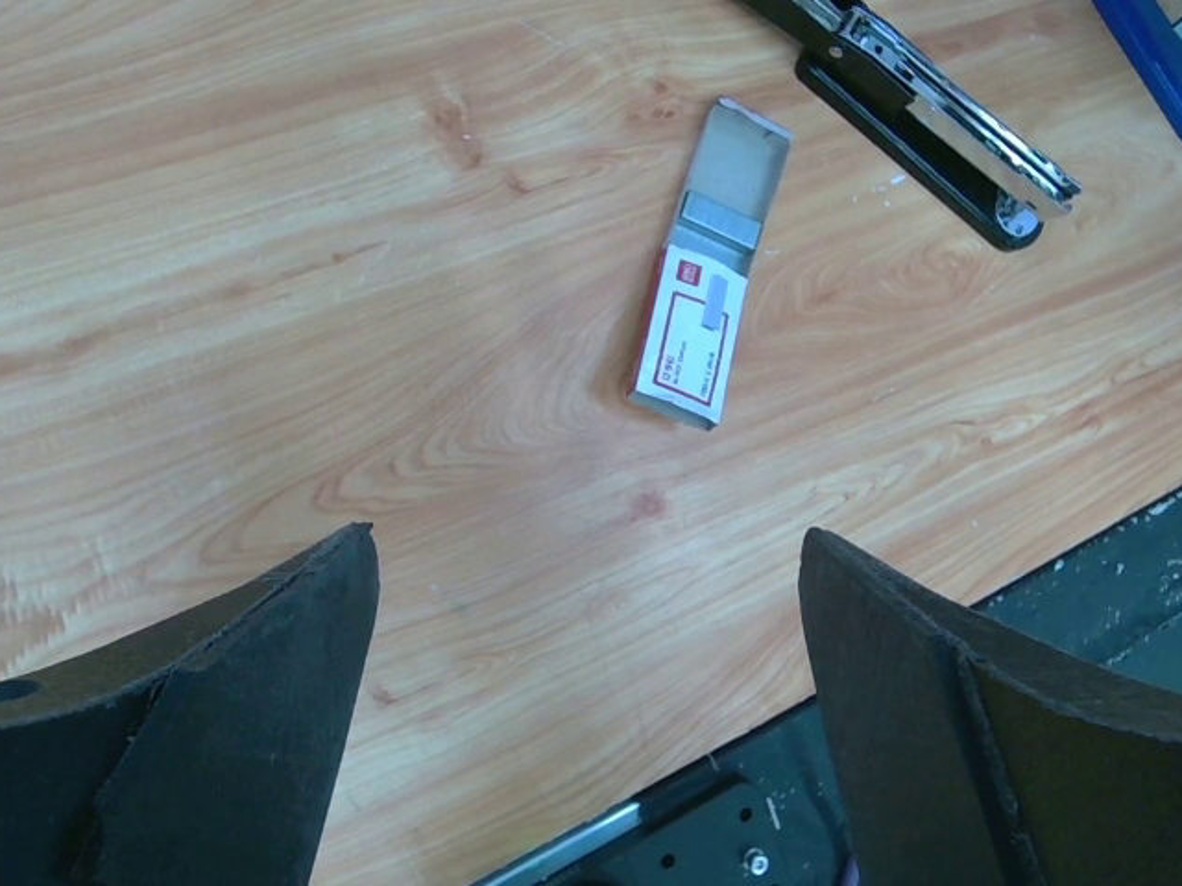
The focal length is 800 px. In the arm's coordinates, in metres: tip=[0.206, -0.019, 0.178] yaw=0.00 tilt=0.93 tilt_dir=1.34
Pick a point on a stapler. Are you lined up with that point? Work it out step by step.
Stapler: pixel (1007, 189)
Where the gripper would land if it went straight down: (460, 494)
Error right in the picture ≈ 0.254 m
Error up in the picture ≈ 0.145 m
Picture right, in the arm's axes = (cos(yaw), sin(yaw)) = (cos(0.00), sin(0.00)) = (1.000, 0.000)
Picture up, in the arm's axes = (-sin(yaw), cos(yaw)) = (0.000, 1.000)
Move = error right · picture right + error up · picture up = 0.254 · (1.000, 0.000) + 0.145 · (0.000, 1.000) = (0.254, 0.145) m
Target = tip + move = (0.206, -0.019) + (0.254, 0.145) = (0.460, 0.126) m
Length of the move = √(0.254² + 0.145²) = 0.292 m
Lined up (within 0.02 m)? 0.292 ≥ 0.02, so no
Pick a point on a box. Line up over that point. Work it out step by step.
Box: pixel (739, 155)
Where the gripper would land if it went straight down: (460, 494)
Error right in the picture ≈ 0.117 m
Error up in the picture ≈ 0.147 m
Picture right, in the arm's axes = (cos(yaw), sin(yaw)) = (cos(0.00), sin(0.00)) = (1.000, 0.000)
Picture up, in the arm's axes = (-sin(yaw), cos(yaw)) = (0.000, 1.000)
Move = error right · picture right + error up · picture up = 0.117 · (1.000, 0.000) + 0.147 · (0.000, 1.000) = (0.117, 0.147) m
Target = tip + move = (0.206, -0.019) + (0.117, 0.147) = (0.323, 0.128) m
Length of the move = √(0.117² + 0.147²) = 0.188 m
Already lined up (within 0.02 m)? 0.188 ≥ 0.02, so no
